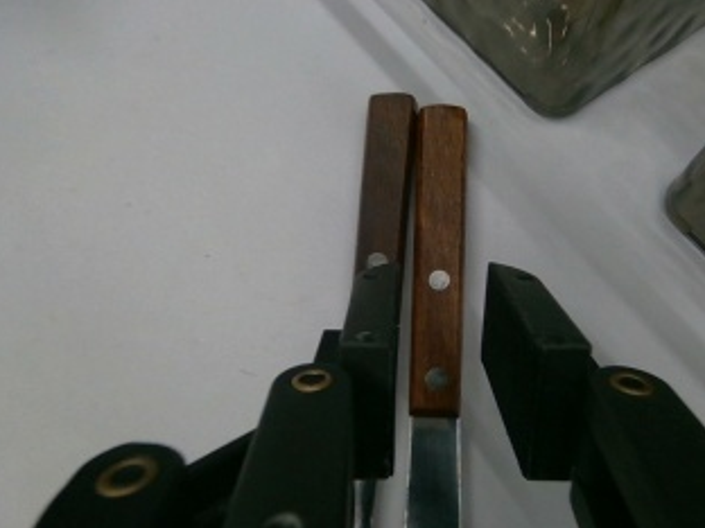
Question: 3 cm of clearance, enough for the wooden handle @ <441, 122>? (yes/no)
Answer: Yes

